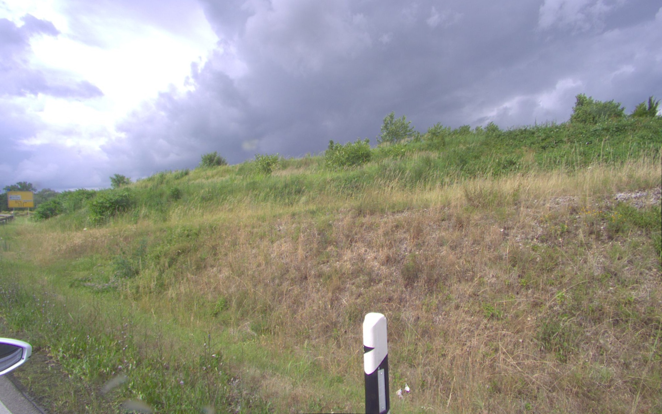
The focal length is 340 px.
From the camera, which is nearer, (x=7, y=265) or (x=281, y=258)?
(x=281, y=258)

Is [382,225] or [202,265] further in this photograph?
[202,265]

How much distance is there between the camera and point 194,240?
959 centimetres

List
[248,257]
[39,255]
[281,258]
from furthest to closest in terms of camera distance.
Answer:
[39,255] > [248,257] > [281,258]

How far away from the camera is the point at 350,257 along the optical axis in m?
6.66

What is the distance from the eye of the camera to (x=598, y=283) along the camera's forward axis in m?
4.44

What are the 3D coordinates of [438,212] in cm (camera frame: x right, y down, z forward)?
(218, -2, 687)

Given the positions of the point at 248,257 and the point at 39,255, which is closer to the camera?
the point at 248,257

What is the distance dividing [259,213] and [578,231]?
8.56 m

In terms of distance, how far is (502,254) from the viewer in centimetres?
539

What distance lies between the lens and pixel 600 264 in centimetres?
465

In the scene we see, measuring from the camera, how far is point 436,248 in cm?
598

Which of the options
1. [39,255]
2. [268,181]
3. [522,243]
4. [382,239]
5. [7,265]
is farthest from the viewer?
[268,181]

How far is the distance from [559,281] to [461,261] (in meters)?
1.37

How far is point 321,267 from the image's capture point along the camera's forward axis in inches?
264

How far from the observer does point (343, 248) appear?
23.2 ft

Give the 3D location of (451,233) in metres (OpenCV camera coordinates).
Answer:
(2.24, 0.36, 6.29)

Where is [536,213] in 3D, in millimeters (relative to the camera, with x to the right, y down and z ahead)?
(3591, -6, 5935)

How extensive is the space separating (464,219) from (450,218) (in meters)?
0.39

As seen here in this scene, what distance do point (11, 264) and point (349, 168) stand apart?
599 inches

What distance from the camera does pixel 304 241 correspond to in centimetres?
758

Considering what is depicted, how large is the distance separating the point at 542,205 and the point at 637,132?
15818 millimetres

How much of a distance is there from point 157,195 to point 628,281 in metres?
25.0
